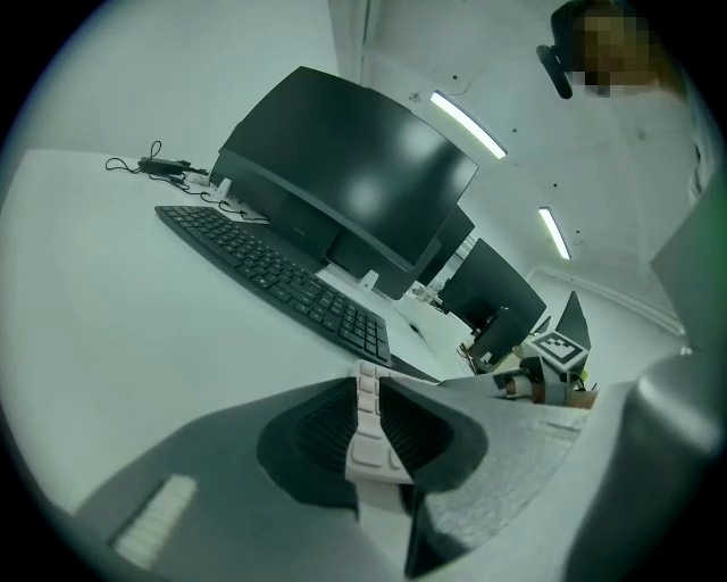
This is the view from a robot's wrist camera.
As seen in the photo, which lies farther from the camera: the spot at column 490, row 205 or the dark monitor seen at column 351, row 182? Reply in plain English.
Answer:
Of the spot at column 490, row 205 and the dark monitor seen at column 351, row 182, the one farther from the camera is the spot at column 490, row 205.
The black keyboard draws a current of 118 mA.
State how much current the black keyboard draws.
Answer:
The black keyboard draws 118 mA.
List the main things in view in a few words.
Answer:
Monitors, keyboard, white desk, cables, ceiling lights, black-and-white marker
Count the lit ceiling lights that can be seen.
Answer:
There are two lit ceiling lights.
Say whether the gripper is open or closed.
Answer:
The gripper is closed around a pale strip with raised blocks.
